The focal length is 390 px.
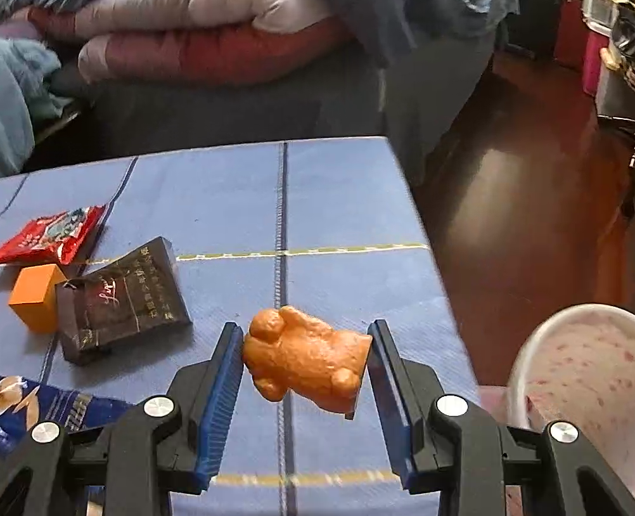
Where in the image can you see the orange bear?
(303,359)

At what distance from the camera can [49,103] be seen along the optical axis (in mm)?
607

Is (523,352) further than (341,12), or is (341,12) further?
(341,12)

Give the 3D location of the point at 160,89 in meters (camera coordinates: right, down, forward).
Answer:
(-0.250, -0.266, 0.540)

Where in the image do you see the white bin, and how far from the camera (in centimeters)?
(607, 393), 35.3 centimeters

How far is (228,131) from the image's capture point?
511mm

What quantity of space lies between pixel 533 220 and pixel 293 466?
3.599 ft

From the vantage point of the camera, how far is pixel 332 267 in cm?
26.7

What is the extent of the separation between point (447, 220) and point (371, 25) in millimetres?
741

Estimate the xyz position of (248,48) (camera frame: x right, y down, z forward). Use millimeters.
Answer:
(-81, -246, 405)

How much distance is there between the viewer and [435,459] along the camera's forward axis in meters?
0.067

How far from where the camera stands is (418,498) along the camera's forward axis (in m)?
0.161

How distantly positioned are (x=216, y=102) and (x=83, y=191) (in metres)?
0.237

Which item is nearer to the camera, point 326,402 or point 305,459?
point 326,402

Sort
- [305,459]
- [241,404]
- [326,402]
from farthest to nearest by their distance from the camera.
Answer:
[241,404] > [305,459] > [326,402]

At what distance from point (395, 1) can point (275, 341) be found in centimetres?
42.4

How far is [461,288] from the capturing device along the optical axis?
2.908ft

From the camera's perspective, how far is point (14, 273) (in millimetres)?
268

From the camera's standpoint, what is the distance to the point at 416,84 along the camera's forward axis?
2.193 feet
